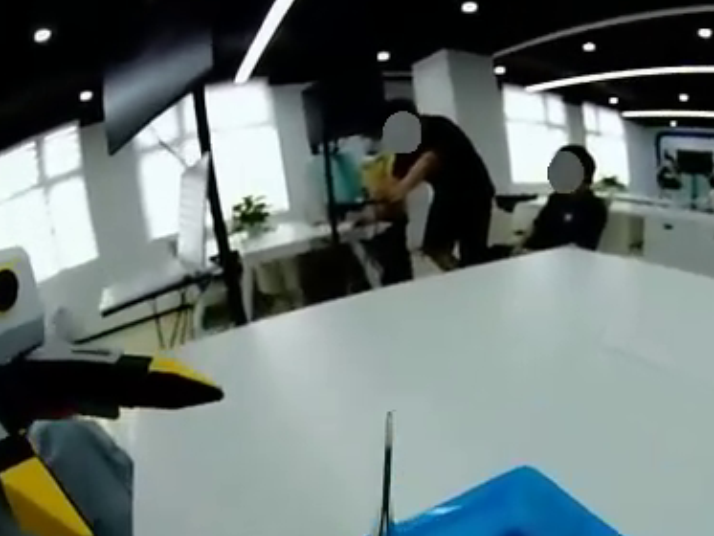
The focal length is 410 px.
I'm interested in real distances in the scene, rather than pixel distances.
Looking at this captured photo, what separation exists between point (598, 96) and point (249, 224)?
545.2cm

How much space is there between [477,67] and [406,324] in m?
3.942

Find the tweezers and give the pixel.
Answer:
[385, 492]

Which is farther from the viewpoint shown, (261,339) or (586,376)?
(261,339)

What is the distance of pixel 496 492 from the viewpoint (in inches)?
7.87

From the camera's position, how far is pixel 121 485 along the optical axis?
26.66 inches

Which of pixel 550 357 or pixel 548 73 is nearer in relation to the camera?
pixel 550 357

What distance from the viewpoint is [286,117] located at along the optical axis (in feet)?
13.908

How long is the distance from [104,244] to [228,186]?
4.734 feet

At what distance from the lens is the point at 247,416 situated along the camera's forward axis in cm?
42.1

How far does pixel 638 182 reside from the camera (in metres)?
5.649

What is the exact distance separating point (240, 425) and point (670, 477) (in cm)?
42.3

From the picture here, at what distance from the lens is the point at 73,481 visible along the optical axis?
0.602 meters

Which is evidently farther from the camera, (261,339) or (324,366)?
(261,339)

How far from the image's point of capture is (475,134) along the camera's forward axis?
3809mm

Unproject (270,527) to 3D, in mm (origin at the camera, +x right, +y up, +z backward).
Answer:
(-67, -188, -249)

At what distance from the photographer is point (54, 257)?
3.398 m

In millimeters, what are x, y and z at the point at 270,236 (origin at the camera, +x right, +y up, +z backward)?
(-578, 224, -2695)
